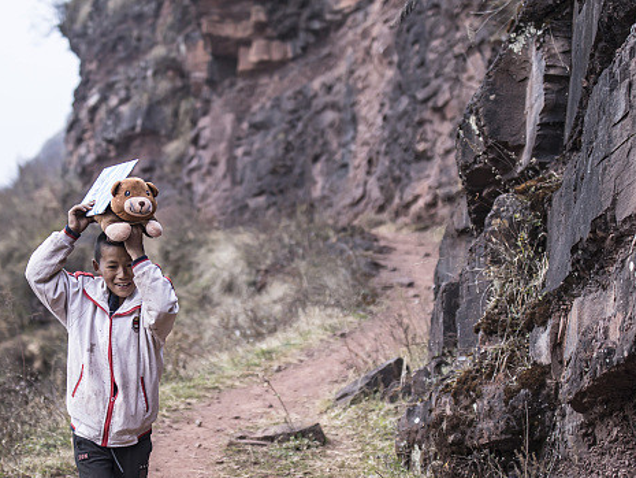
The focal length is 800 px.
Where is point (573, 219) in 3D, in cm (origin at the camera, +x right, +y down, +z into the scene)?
(116, -9, 382)

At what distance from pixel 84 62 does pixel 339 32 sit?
363 inches

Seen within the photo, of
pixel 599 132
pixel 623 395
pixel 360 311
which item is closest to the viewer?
pixel 623 395

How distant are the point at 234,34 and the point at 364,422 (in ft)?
41.9

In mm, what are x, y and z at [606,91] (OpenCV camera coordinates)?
(1295, -669, 3815)

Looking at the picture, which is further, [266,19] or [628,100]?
[266,19]

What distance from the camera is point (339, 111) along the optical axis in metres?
15.5

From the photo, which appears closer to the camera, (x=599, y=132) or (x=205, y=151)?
(x=599, y=132)

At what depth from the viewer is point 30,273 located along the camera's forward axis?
3.40 meters

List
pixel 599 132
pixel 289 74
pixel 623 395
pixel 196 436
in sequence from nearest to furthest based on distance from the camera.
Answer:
1. pixel 623 395
2. pixel 599 132
3. pixel 196 436
4. pixel 289 74

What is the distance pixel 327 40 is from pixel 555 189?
41.8 ft

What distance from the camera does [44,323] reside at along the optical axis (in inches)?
597

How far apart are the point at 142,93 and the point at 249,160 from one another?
186 inches

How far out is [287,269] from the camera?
41.0 ft

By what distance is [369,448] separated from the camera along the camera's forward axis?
535cm

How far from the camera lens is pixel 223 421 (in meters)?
6.65

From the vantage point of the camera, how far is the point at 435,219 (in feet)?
41.9

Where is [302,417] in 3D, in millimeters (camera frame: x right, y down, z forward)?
(-132, 1443, 6529)

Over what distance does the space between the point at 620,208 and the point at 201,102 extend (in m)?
15.4

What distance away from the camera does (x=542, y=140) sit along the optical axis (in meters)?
4.60

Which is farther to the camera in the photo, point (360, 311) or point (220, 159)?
point (220, 159)

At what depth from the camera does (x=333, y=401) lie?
6.73 m

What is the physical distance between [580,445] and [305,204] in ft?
39.4
